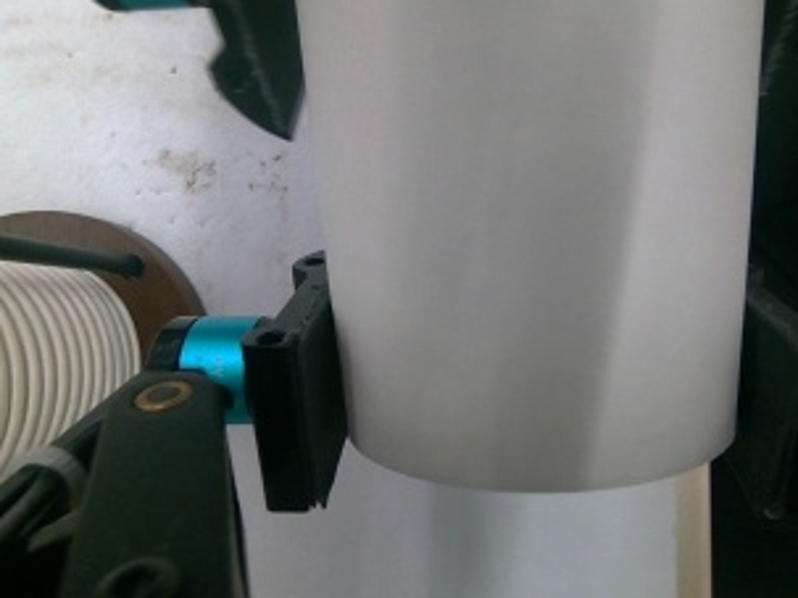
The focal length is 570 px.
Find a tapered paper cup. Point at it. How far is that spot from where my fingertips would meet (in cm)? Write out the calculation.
Where the fingertips would meet: pixel (517, 319), depth ≈ 11.4 cm
Tapered paper cup: pixel (530, 214), depth ≈ 6.6 cm
Forward = object depth − fingertip depth = 6.6 − 11.4 = -4.8 cm
Right of the fingertips ≈ -0.3 cm
Down from the fingertips ≈ -1.5 cm
Straight-line distance = √(forward² + right² + down²) = √((-4.8)² + (-0.3)² + (-1.5)²) = 5.0 cm
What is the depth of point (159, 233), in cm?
20.2
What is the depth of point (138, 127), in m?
0.20
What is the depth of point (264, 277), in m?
0.20
